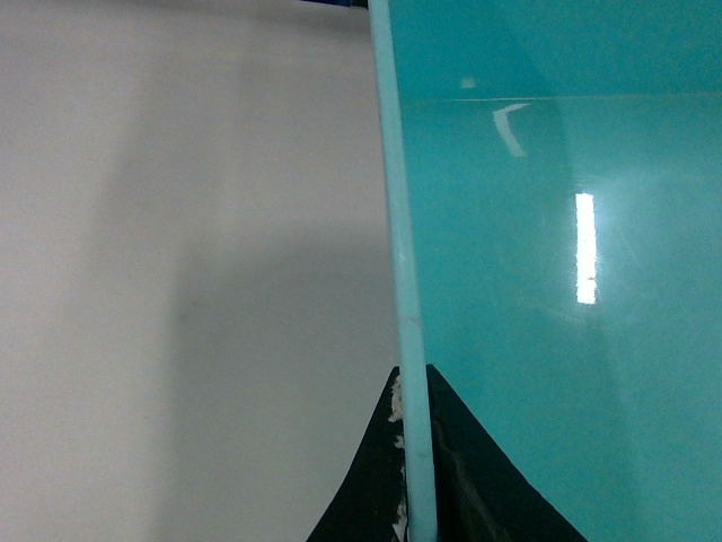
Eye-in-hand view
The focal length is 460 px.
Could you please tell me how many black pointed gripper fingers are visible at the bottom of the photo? Two fingers
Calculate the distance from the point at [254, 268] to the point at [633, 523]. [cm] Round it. 22
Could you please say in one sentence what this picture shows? A close-up view shows two dark gripper fingers on either side of the edge of a shiny teal object, with a plain pale grey surface to the left.
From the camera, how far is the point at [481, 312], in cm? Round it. 17
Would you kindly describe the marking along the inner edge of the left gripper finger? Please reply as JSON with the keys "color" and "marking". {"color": "whitish", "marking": "rough, uneven patches"}
